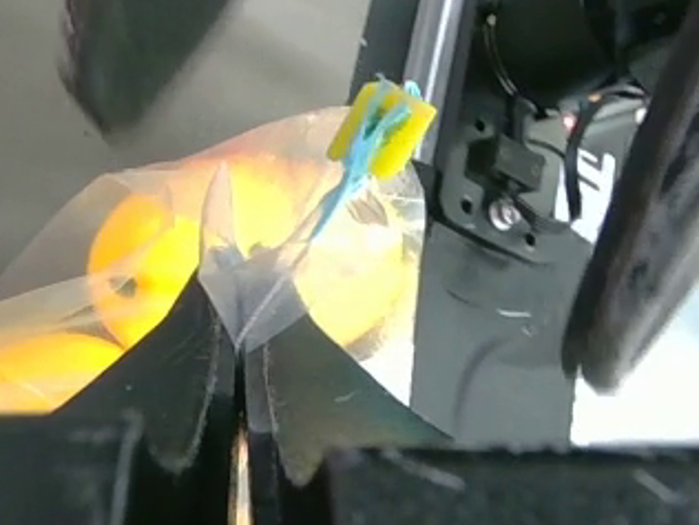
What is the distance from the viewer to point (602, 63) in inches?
14.66

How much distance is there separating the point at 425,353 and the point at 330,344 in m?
0.27

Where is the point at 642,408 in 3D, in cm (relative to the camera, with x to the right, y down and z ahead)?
(14.1, 6.9, 45.3)

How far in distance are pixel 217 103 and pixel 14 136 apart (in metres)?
0.08

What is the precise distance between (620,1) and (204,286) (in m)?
0.26

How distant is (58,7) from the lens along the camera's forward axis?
11.35 inches

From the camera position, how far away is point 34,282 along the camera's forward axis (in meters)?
0.27

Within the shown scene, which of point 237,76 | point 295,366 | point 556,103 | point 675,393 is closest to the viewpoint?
point 295,366

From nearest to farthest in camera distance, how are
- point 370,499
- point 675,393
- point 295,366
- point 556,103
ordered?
point 370,499, point 295,366, point 556,103, point 675,393

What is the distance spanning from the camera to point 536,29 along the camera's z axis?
384 millimetres

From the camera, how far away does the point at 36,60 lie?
11.09 inches

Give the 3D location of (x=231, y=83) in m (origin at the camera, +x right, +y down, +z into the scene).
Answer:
(-0.046, -0.070, 0.331)

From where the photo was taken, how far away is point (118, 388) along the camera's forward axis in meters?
0.09

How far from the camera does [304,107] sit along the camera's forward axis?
35.1cm

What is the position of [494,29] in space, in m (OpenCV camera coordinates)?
(0.066, -0.107, 0.401)

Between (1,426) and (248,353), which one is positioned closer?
(1,426)

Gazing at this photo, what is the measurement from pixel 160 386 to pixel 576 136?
36.9 cm

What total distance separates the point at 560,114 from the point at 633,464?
0.40m

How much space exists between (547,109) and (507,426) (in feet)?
0.47

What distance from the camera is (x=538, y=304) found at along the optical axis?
1.347 ft

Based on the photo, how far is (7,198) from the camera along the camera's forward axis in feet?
0.89

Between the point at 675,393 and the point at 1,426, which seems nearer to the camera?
the point at 1,426

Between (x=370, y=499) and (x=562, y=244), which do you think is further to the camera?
(x=562, y=244)
